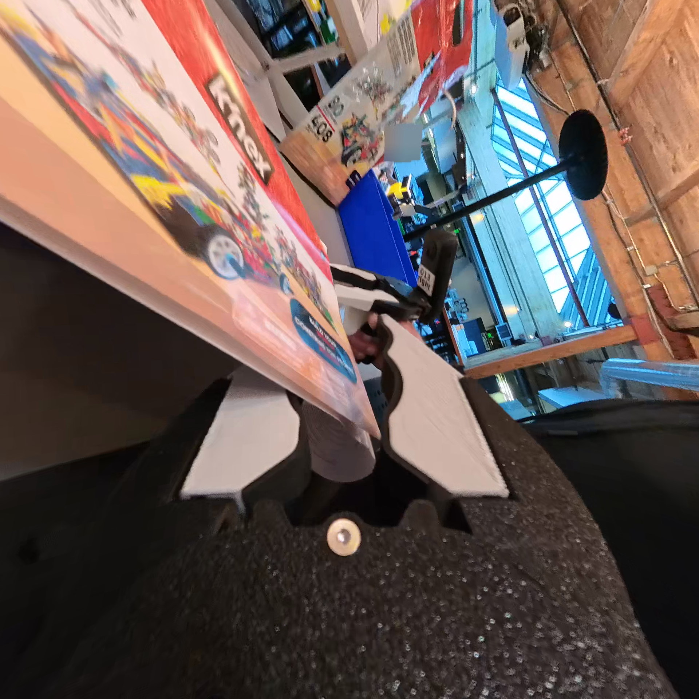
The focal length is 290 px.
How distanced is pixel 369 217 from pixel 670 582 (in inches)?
25.80

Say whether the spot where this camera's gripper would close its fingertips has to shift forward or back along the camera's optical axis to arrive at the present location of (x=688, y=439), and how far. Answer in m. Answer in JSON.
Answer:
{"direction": "forward", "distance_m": 0.082}

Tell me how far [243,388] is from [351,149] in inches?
23.02

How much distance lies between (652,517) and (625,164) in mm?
5010

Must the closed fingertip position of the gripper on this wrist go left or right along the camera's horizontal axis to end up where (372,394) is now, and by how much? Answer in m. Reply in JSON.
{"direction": "right", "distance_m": 0.037}

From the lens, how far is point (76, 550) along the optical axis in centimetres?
11.0

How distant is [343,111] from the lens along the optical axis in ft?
1.513

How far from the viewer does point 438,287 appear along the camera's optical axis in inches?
14.63

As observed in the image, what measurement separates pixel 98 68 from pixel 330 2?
1.524 feet

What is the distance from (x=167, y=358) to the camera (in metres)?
0.188

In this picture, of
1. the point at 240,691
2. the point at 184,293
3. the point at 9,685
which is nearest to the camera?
the point at 240,691

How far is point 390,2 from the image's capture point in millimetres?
427

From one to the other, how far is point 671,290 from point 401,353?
488.1 centimetres

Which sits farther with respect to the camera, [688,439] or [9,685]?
[688,439]

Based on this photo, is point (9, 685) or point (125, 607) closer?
point (125, 607)

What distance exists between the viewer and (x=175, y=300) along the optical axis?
60 millimetres

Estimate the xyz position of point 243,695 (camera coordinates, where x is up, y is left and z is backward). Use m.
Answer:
(-0.043, 0.013, -0.036)

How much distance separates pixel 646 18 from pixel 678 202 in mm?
1666

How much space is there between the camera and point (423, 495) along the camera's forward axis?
6.6cm

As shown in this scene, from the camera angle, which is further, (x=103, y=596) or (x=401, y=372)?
(x=401, y=372)

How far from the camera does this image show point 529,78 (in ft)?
12.477

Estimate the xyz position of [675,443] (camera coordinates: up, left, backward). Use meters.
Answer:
(-0.075, -0.260, -0.234)

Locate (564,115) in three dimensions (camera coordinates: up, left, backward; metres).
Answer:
(2.966, -2.725, -3.724)

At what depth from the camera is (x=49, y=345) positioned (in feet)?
0.451

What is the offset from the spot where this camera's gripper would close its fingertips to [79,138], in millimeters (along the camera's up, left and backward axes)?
(23, 50, 98)

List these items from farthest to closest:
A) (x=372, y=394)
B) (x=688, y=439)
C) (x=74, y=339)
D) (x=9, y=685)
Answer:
(x=372, y=394) > (x=688, y=439) > (x=74, y=339) > (x=9, y=685)

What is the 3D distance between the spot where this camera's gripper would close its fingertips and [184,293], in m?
0.096
